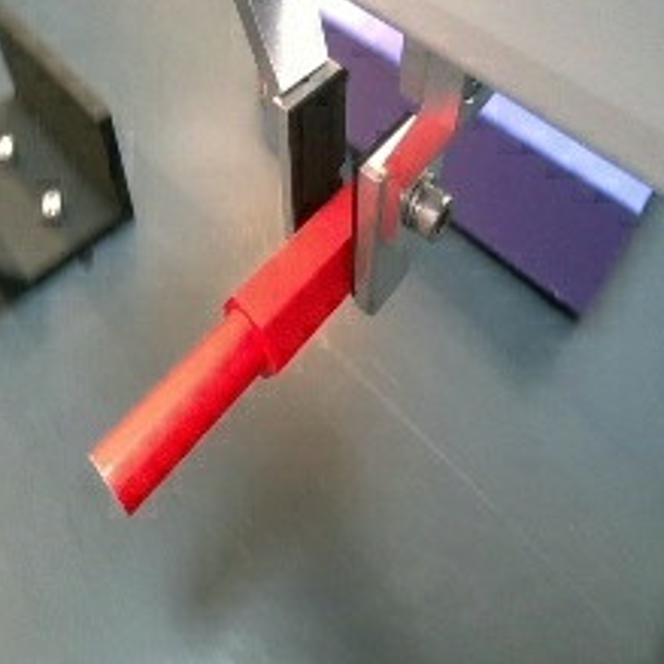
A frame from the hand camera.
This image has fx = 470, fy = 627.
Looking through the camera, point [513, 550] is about 17.8cm away.
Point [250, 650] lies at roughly 15.5cm from the camera.
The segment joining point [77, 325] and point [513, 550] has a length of 20.1cm.
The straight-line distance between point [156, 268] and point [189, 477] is 9.1cm.
